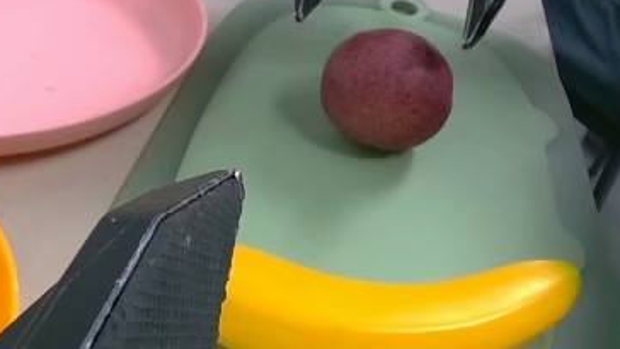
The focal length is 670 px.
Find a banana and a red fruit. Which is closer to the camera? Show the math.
Banana: pixel (304, 322), depth ~ 20.6 cm
Red fruit: pixel (387, 80), depth ~ 30.0 cm
Comparison: 20.6 < 30.0
Closer: banana
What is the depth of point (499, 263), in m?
0.28
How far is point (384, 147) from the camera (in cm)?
31.7
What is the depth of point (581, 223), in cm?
31.7
